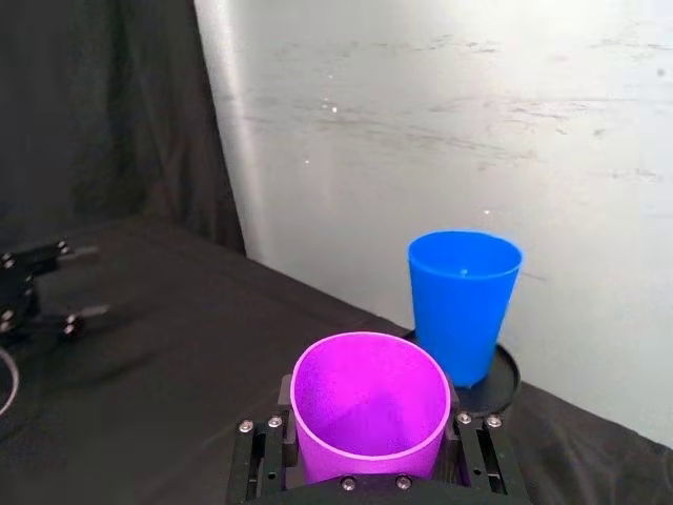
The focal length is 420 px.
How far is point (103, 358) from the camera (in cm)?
43.3
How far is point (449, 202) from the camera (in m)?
0.690
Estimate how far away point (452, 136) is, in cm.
64.4
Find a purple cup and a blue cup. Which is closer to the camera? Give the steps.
Purple cup: pixel (370, 395), depth ≈ 16.4 cm
Blue cup: pixel (459, 320), depth ≈ 22.3 cm
Compare the depths: 16.4 < 22.3
Closer to the camera: purple cup
